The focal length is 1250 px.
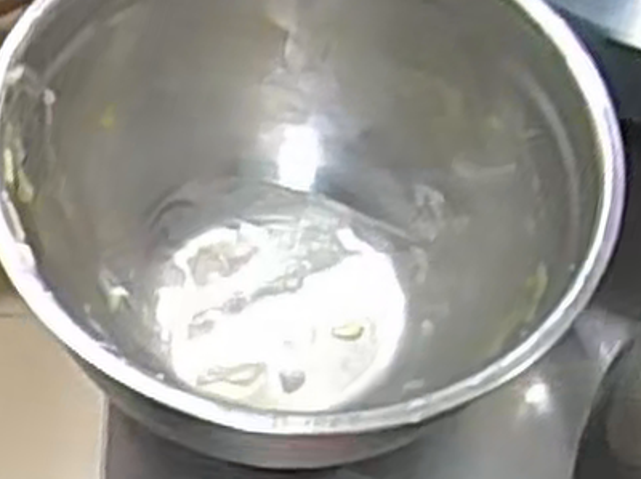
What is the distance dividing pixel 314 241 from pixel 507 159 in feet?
0.305

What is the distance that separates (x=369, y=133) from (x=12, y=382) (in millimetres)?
979

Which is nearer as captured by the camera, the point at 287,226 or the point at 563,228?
the point at 563,228

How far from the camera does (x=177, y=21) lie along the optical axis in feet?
1.607

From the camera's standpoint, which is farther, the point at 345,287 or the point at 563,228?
the point at 345,287

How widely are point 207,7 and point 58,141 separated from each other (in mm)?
78

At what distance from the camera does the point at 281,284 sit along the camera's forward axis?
0.535 m

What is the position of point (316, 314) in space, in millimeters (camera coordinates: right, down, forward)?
(-2, 32, 527)

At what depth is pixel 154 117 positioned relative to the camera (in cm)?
50.8

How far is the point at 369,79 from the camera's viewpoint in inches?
20.78

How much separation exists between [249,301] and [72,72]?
4.95 inches

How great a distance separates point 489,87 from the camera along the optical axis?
493mm

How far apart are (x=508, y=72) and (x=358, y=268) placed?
107mm

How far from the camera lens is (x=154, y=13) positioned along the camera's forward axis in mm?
482

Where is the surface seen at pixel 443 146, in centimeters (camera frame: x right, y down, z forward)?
(4.9, -3.7, 52.0)

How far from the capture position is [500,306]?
485 mm

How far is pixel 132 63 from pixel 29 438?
1.029m

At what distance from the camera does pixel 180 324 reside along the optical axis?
518 mm

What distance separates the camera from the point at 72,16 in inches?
18.00

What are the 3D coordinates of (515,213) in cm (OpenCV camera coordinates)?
(7.7, -1.0, 50.6)
